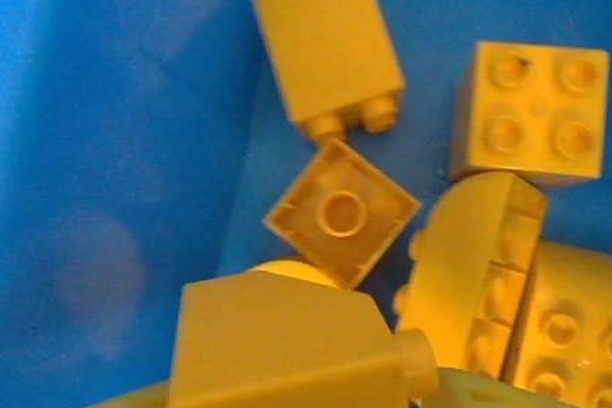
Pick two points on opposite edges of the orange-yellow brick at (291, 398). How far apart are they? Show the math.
Physical span ≈ 2.9 cm
Endpoints: (170, 398), (407, 398)
Apparent span = 407 - 170 = 237 px
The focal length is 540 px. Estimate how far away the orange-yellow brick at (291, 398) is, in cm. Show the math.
Distance from the camera = focal length * physical span / apparent span = 540 * 2.9 / 237 = 6.6 cm
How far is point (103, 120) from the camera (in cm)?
9.3
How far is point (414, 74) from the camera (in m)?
0.175
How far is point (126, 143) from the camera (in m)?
0.102
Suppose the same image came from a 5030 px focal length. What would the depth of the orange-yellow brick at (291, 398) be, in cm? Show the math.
Distance from the camera = focal length * physical span / apparent span = 5030 * 2.9 / 237 = 61.5 cm
